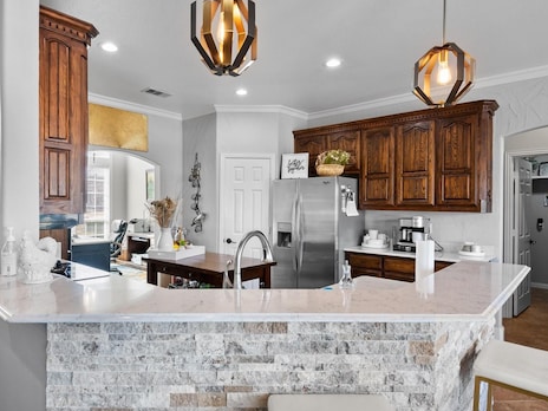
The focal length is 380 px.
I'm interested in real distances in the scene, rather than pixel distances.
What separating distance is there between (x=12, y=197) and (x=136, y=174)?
8302 mm

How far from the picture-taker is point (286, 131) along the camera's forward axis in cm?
556

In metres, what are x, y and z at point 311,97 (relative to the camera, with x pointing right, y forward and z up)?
(0.48, 4.99, 1.42)

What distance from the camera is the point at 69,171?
2.07 m

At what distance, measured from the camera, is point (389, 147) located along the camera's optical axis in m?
4.79

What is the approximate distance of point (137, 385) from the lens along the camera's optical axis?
1.26 metres

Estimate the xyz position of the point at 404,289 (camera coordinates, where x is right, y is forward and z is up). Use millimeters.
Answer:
(520, 1559, -340)

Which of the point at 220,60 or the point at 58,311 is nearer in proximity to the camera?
the point at 58,311

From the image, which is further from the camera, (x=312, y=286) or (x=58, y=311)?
(x=312, y=286)

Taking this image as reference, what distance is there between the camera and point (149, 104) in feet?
17.3

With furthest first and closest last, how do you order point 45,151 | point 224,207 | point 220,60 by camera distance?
1. point 224,207
2. point 45,151
3. point 220,60

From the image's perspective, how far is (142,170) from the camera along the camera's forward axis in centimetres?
955

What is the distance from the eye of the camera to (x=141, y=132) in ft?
17.5

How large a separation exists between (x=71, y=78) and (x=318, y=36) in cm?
201

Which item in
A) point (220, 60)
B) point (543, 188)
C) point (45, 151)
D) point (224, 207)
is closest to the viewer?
point (220, 60)

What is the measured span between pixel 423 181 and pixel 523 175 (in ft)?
5.71

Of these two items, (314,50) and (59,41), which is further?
(314,50)

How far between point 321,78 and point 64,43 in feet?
9.29

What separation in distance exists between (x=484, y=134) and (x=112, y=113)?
454cm

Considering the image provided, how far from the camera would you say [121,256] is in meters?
9.08

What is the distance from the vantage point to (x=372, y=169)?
4.94m

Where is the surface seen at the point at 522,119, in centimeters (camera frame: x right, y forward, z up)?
(262, 422, 91)

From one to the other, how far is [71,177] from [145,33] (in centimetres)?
161
